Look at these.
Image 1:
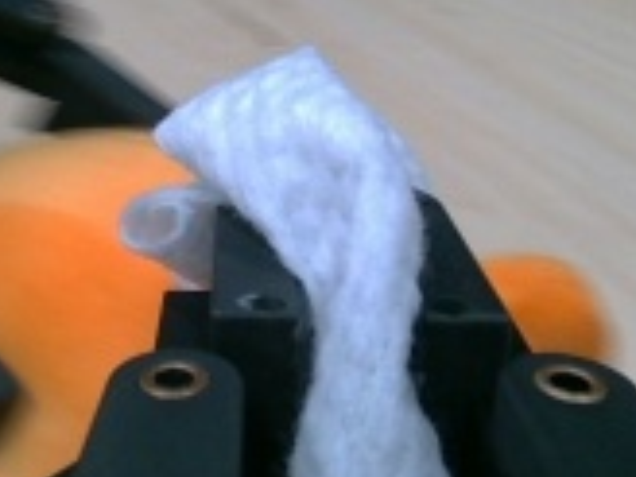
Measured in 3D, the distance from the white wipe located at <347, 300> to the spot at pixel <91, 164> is 6.4 centimeters.
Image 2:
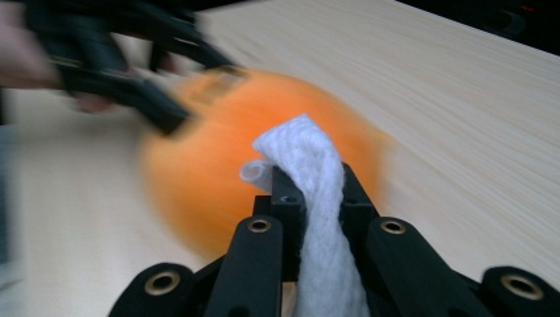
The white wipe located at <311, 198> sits 8.0 centimeters from the camera.
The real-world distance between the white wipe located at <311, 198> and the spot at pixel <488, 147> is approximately 24.6 centimeters.
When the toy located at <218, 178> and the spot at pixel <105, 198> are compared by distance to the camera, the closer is the toy located at <218, 178>.
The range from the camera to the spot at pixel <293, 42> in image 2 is 40.1 centimeters.
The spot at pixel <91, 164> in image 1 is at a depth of 12.9 centimeters.
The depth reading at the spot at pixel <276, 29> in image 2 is 43.3 centimeters.
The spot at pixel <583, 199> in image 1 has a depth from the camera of 29.9 centimeters.
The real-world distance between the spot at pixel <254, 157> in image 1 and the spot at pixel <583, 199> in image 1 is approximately 23.1 centimeters.
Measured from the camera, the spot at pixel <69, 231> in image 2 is 19.3 centimeters away.
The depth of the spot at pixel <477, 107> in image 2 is 29.3 centimeters.
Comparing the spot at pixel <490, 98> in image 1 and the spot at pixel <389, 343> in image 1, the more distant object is the spot at pixel <490, 98> in image 1.
